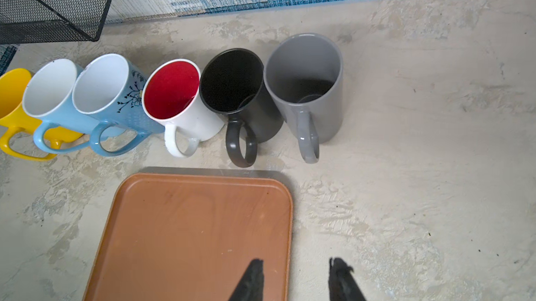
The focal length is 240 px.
Is the tray at <189, 227> currently left of the gripper?
A) No
B) Yes

B) Yes

Does the light blue mug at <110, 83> fall outside a 0.2 meters radius around the gripper's fingertips?
A) No
B) Yes

B) Yes

To bring the tray at <189, 227> over to the light blue mug, does the robot need to move it down or up in the image?
A) down
B) up

B) up

Suppose the gripper extends 0.09 meters forward. Do the fingertips end up beyond the point level with the tray at <189, 227>?
A) No
B) Yes

A) No

